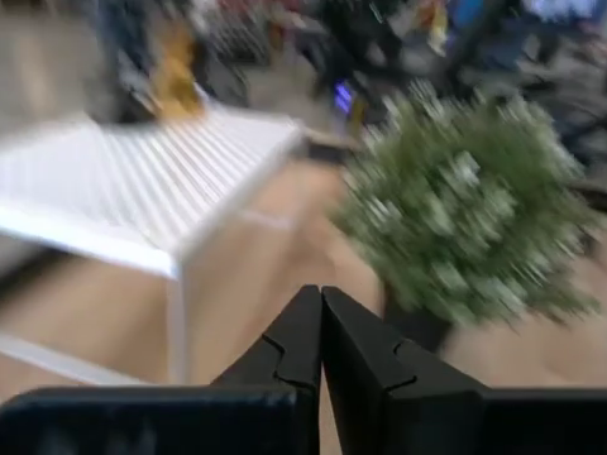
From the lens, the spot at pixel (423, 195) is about 27.0 cm away.
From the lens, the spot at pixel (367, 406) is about 6.9 cm away.
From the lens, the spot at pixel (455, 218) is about 26.0 cm away.
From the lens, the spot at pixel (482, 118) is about 28.6 cm away.
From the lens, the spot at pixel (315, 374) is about 6.2 cm away.
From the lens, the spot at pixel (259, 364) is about 6.4 cm away.
